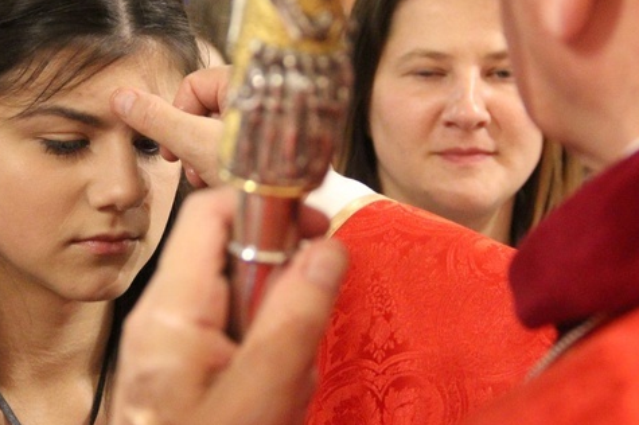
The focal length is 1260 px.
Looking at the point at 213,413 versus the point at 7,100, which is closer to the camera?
the point at 213,413

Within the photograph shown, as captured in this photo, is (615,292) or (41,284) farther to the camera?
(41,284)

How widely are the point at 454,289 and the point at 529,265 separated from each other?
714 millimetres

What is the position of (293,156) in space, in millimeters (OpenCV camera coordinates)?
(-16, -34, 773)

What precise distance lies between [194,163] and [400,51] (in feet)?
2.89

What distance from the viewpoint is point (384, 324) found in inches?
59.7

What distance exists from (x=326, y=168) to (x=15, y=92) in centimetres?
107

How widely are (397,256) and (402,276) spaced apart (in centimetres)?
3

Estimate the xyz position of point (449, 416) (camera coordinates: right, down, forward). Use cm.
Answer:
(15, 23, 145)

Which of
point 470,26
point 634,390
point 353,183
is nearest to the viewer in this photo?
point 634,390

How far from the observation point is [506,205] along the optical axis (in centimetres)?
254

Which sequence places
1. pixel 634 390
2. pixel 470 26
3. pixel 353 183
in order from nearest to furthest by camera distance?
pixel 634 390
pixel 353 183
pixel 470 26

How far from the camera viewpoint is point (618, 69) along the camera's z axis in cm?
78

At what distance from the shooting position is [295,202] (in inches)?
31.3

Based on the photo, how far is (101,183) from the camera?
1.72 metres

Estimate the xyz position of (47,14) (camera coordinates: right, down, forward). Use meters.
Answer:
(-0.39, -0.28, 1.79)

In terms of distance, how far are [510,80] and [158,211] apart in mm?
839

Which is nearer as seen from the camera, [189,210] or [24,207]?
[189,210]

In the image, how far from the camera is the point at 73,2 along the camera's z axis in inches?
70.7

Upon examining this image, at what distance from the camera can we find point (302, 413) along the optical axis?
83 centimetres

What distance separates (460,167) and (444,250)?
786 mm

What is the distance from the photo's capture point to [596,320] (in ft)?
2.60

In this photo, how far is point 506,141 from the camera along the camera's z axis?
2.35m
